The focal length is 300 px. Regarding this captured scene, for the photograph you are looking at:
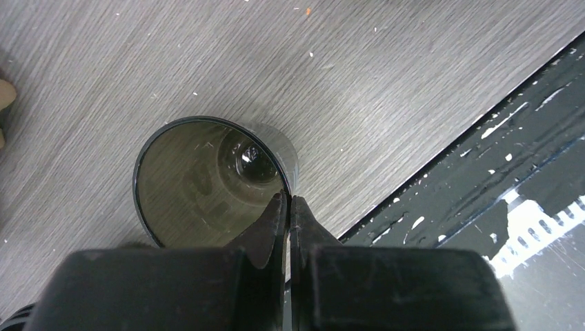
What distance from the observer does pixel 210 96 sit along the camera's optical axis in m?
0.23

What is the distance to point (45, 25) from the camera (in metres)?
0.22

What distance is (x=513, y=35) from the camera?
0.21m

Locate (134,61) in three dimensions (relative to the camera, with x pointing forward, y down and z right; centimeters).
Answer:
(22.8, -8.2, -12.2)

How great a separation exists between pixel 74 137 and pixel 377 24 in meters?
0.26

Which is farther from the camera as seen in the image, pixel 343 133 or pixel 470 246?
pixel 470 246

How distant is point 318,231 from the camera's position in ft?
0.32

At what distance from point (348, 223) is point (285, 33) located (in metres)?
0.16

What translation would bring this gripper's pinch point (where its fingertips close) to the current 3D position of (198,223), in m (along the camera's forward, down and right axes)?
(0.033, 0.016, -0.055)

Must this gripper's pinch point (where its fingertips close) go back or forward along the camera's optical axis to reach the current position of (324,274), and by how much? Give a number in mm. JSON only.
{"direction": "back", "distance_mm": 116}

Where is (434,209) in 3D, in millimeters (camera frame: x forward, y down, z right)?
(255, 37, 122)

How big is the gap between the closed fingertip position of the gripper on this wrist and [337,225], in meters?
0.13

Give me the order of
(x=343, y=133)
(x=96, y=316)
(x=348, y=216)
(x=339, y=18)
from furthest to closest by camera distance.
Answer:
(x=348, y=216), (x=343, y=133), (x=339, y=18), (x=96, y=316)

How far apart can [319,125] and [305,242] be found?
0.16 meters

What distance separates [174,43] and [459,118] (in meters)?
0.23

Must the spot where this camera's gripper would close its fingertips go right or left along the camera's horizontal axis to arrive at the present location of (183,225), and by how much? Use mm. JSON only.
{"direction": "left", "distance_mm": 61}

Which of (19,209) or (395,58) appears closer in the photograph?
(395,58)

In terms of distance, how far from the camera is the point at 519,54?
21.7 centimetres

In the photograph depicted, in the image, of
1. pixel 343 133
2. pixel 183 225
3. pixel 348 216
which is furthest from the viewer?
pixel 348 216

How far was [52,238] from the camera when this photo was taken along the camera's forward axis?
0.910 ft

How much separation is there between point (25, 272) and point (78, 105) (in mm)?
185

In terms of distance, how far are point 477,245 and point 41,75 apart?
0.39 m

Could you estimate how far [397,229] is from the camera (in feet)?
0.86

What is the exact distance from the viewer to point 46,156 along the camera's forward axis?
9.97 inches

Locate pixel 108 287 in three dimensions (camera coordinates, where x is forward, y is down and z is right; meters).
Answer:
(0.032, 0.013, -0.020)

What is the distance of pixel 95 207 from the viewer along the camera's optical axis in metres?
0.27

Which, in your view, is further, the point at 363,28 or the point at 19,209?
the point at 19,209
